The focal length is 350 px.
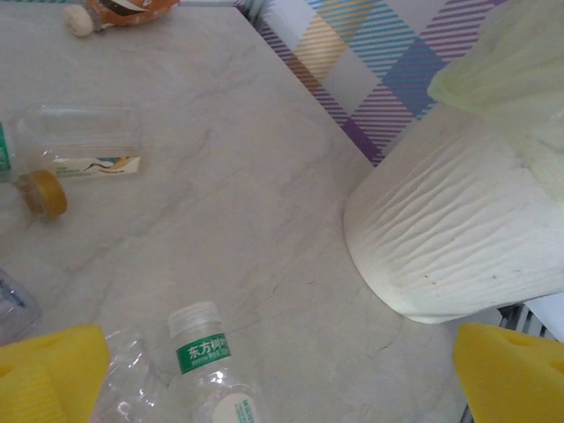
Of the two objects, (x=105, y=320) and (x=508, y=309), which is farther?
(x=508, y=309)

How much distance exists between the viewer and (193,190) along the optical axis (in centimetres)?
38.8

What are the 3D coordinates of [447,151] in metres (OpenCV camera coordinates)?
(0.155, -0.056, 0.314)

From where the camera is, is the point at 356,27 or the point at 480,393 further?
the point at 356,27

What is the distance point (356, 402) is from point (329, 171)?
305 mm

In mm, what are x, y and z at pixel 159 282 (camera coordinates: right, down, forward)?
(-108, 64, 317)

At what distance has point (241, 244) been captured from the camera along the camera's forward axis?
1.245 ft

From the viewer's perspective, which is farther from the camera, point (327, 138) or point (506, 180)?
point (327, 138)

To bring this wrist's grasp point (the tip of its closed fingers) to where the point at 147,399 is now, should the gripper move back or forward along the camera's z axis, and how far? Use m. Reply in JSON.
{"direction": "forward", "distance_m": 0.174}

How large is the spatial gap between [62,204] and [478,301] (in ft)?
1.336

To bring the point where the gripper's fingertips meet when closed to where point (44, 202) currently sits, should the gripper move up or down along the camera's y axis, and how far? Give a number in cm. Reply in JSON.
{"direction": "up", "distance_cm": 4.3}

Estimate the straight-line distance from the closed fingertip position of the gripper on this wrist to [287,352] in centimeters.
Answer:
26.6

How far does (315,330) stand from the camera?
365 millimetres

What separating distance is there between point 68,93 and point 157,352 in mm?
294

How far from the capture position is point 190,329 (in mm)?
269

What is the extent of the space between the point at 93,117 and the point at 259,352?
27.1 cm

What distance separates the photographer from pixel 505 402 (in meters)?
0.075

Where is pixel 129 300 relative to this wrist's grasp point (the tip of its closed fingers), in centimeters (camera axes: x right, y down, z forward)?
(-12.8, 4.1, 20.5)

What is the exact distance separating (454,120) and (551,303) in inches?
16.70

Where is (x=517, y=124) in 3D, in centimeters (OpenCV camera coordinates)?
(18.4, -6.7, 26.2)

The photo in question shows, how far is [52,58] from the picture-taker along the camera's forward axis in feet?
1.290

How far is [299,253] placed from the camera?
0.409m

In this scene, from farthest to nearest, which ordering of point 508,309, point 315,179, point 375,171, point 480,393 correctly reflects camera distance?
1. point 508,309
2. point 315,179
3. point 375,171
4. point 480,393

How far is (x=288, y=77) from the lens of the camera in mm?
602

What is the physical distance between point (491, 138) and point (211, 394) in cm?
29.5

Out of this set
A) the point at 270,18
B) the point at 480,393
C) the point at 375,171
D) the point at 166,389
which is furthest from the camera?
the point at 270,18

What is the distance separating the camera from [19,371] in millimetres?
66
